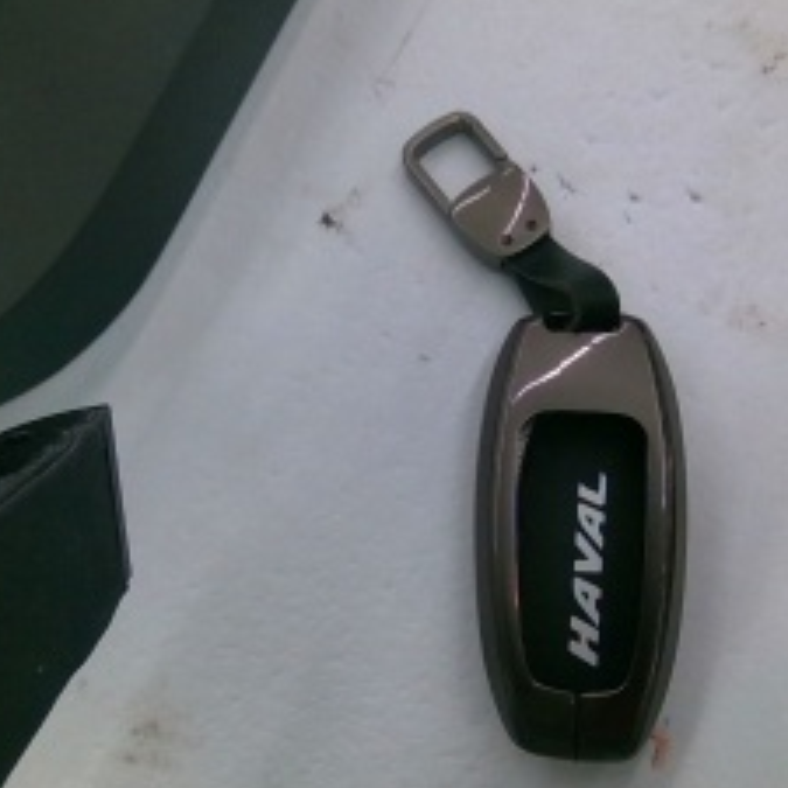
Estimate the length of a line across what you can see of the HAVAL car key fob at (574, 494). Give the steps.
True span ≈ 12.6 cm
Edge pixels: (525, 173), (615, 758)
Span in pixels = √((615 − 525)² + (758 − 173)²) = 592 px
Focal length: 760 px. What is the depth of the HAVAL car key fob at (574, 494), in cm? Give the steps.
Distance = focal length × true span ÷ span in pixels = 760 × 12.6 ÷ 592 = 16.2 cm
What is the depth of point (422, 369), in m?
0.179
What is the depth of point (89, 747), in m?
0.168
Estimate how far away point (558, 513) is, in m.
0.152
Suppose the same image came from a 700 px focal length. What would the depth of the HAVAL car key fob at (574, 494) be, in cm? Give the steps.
Distance = focal length × true span ÷ span in pixels = 700 × 12.6 ÷ 592 = 14.9 cm
